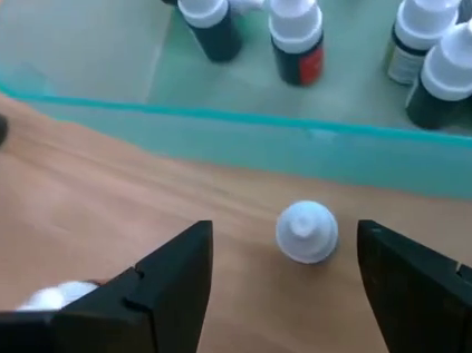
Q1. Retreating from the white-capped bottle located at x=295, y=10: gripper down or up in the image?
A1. Down

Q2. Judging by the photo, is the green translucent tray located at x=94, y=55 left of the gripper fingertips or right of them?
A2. Left

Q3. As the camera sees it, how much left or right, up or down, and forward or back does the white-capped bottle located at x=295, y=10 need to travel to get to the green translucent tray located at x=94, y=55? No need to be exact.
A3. Left by 72 mm, down by 5 mm, forward by 25 mm

